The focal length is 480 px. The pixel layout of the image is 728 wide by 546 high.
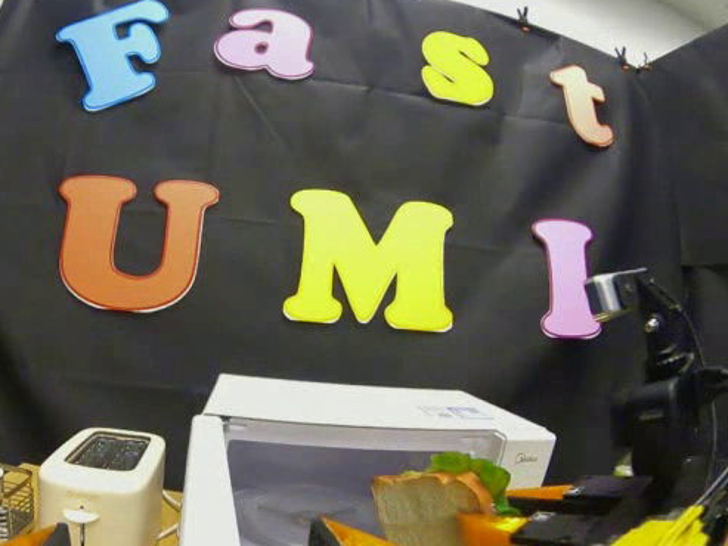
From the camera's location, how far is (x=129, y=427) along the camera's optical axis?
2.493 feet

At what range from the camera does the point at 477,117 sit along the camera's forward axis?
1.054m

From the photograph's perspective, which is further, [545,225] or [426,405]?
[545,225]

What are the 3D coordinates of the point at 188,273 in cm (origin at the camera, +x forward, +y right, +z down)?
(83.0, -32.2, -0.2)

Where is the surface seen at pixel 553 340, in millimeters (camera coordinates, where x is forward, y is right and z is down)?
(984, 428, 148)

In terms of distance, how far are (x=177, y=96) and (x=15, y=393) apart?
778 mm

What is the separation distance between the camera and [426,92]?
3.378 ft

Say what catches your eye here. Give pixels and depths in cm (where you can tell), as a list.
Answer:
- white toaster [102, 498]: 36.0 cm
- white microwave [446, 427]: 49.3 cm
- sandwich [421, 511]

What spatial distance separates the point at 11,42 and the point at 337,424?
1.157m

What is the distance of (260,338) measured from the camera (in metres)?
0.848

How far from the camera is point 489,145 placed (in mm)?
1049

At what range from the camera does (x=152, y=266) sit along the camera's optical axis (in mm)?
814

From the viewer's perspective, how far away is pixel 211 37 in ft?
2.979

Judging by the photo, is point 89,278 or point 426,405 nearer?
point 426,405

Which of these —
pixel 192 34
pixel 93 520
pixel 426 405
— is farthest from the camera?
pixel 192 34

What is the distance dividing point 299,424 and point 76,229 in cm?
64.3

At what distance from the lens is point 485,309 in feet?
3.145

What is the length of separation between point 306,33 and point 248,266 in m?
0.636
